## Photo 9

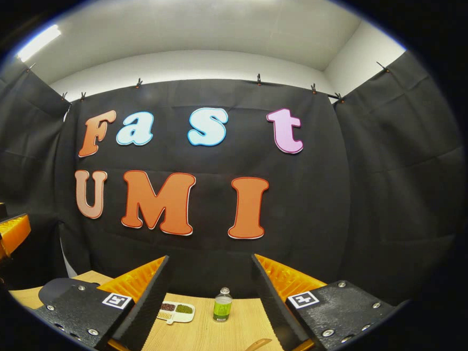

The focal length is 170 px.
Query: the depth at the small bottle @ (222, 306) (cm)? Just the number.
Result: 38.0
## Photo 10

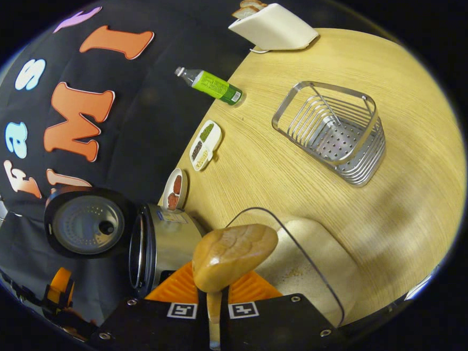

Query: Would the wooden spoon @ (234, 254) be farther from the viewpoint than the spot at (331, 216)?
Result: no
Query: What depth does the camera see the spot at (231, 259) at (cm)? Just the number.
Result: 7.6
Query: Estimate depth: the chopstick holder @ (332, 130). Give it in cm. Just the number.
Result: 21.0
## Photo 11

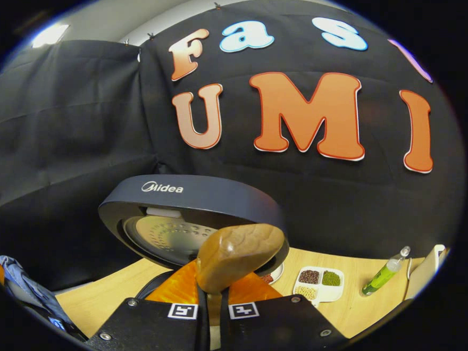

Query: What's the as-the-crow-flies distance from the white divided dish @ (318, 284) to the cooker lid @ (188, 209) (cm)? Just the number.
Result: 48.4
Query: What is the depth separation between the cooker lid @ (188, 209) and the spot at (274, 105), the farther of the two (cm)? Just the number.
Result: 40.3
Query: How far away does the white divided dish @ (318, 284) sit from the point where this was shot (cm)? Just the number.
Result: 33.9
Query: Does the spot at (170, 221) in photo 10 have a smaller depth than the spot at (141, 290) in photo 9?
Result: no
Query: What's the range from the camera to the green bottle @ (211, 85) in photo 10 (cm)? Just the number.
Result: 36.5
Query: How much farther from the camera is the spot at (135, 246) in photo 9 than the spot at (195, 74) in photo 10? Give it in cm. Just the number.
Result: 28.5
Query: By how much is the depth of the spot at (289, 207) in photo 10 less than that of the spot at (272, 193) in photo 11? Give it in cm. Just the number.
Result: 34.8
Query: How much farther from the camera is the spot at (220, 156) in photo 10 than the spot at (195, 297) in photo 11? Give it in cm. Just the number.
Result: 37.8
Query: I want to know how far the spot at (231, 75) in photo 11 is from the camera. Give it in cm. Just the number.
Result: 51.7
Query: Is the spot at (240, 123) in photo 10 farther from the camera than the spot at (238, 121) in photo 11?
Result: no
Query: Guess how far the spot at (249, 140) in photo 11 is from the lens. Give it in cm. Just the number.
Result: 57.6
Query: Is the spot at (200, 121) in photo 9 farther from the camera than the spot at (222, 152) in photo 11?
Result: yes
